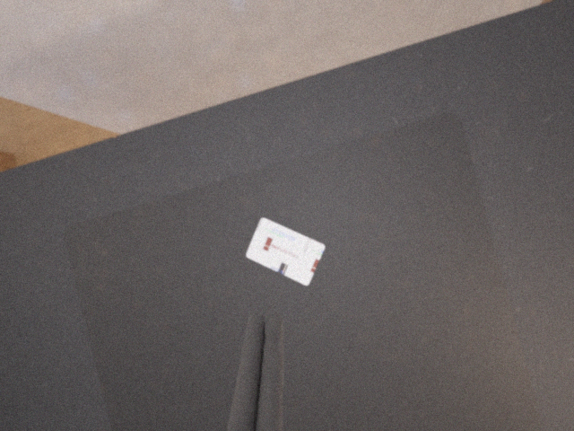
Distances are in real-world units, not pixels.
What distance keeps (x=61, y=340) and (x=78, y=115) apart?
0.815 meters

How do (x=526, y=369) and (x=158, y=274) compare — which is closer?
(x=526, y=369)

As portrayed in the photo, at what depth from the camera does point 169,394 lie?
40.3 centimetres

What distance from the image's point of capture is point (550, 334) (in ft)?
1.025

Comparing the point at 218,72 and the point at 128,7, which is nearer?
the point at 128,7

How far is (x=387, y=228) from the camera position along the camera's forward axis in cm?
34.0

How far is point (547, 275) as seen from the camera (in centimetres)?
31.1

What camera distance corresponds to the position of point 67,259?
0.427 meters

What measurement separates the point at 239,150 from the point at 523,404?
0.430m

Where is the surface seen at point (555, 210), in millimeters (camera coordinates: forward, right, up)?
(308, 280, 5)

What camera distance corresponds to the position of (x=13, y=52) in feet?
2.075

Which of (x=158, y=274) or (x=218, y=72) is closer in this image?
(x=158, y=274)

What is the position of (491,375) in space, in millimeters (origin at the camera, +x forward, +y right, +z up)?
(324, 226, -176)

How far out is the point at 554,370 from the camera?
31.3 cm

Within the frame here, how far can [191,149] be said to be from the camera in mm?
384

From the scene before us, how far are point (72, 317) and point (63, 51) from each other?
59.7cm

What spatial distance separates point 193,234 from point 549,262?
0.408 metres
